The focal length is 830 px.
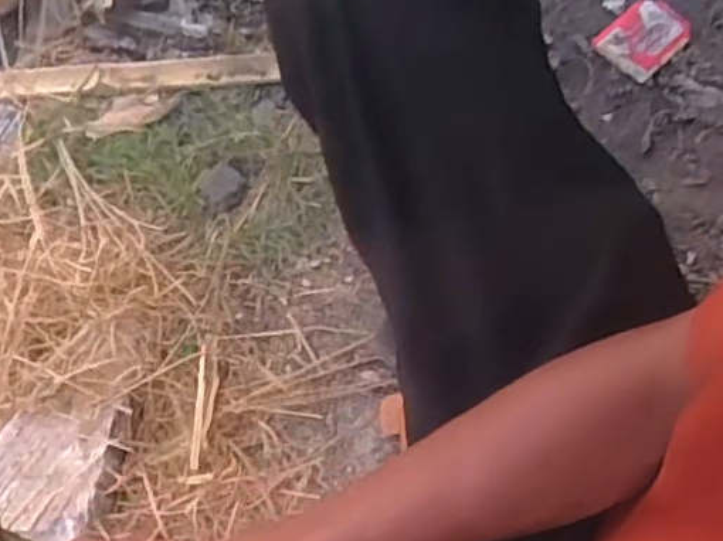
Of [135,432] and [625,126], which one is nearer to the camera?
[135,432]

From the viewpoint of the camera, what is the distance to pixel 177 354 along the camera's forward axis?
2.704ft

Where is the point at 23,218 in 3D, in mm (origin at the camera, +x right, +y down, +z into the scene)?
(-351, -53, 863)

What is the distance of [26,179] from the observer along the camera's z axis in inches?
34.99

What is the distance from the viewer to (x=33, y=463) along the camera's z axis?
29.78 inches

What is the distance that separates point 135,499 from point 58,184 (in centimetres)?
35.3

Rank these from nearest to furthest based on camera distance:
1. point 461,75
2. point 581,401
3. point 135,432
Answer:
point 581,401
point 461,75
point 135,432

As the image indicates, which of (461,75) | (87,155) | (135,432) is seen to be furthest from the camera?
(87,155)

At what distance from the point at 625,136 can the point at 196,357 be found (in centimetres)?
53.3

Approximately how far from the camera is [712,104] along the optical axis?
38.32 inches

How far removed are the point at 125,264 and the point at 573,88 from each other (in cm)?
53.6

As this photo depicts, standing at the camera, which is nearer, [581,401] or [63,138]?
[581,401]

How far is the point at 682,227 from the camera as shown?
3.038 feet

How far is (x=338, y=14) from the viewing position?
42.6cm

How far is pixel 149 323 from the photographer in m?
0.823

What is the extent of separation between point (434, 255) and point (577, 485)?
0.152m

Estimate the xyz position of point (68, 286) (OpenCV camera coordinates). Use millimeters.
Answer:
(-287, 17, 811)

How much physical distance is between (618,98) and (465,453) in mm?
690

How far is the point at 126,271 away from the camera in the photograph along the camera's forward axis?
33.53 inches

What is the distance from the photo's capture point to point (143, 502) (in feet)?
2.518

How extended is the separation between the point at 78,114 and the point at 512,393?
2.359ft

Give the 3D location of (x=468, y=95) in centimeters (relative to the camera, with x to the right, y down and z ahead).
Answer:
(5.6, -9.1, 44.5)

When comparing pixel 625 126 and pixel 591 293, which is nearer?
pixel 591 293
